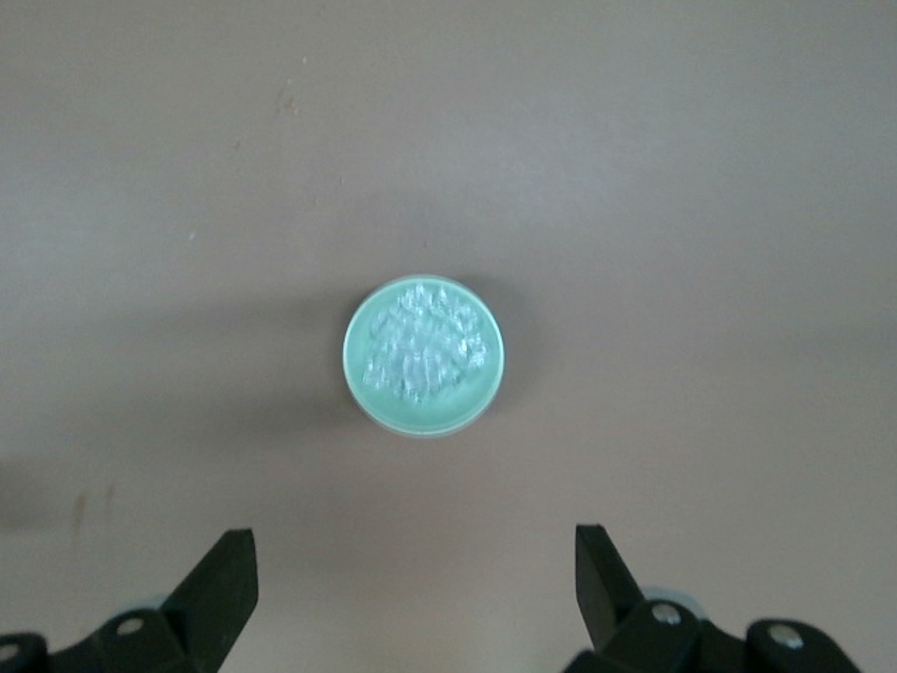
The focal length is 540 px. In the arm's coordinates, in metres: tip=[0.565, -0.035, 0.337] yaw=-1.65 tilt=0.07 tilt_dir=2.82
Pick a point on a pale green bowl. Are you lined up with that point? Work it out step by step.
Pale green bowl: at (443, 412)
Going straight down, the gripper lands at: (441, 341)
Offset right in the image: about 0.001 m
Offset up in the image: about -0.063 m
Image right, in the arm's axes = (cos(yaw), sin(yaw)) = (cos(-1.65), sin(-1.65)) = (-0.079, -0.997)
Image up, in the arm's axes = (-sin(yaw), cos(yaw)) = (0.997, -0.079)
Move = offset right * image right + offset up * image up = 0.001 * (-0.079, -0.997) + (-0.063) * (0.997, -0.079) = (-0.063, 0.004) m
New position = tip + move = (0.565, -0.035) + (-0.063, 0.004) = (0.502, -0.031) m
Length of the move = sqrt((-0.063)^2 + 0.004^2) = 0.063 m
Lined up (within 0.02 m)? 0.063 >= 0.02, so no
